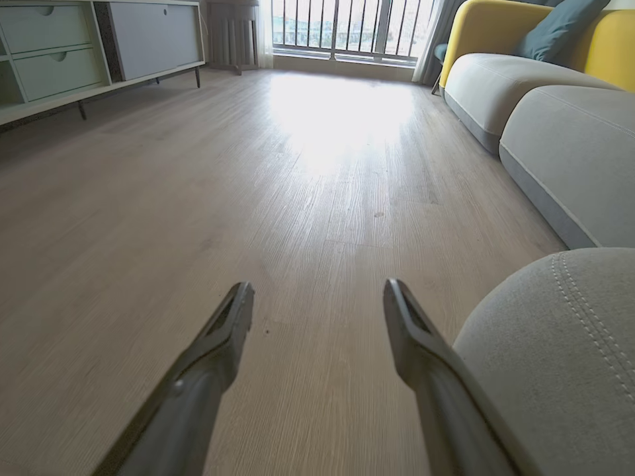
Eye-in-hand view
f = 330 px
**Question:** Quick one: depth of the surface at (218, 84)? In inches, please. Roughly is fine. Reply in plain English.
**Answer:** From the lens, the surface at (218, 84) is about 96 in away.

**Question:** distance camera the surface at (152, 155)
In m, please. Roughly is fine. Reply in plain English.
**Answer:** From the lens, the surface at (152, 155) is about 1.27 m away.

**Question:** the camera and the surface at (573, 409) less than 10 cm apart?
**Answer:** No.

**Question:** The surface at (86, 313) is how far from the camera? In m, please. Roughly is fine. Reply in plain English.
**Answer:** The surface at (86, 313) lies at roughly 0.62 m from the camera.

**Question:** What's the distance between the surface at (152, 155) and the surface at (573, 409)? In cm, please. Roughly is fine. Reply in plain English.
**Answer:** The 3D distance between the surface at (152, 155) and the surface at (573, 409) comes to 141 cm.

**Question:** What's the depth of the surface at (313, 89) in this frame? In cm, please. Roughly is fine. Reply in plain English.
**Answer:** The surface at (313, 89) lies at roughly 248 cm from the camera.

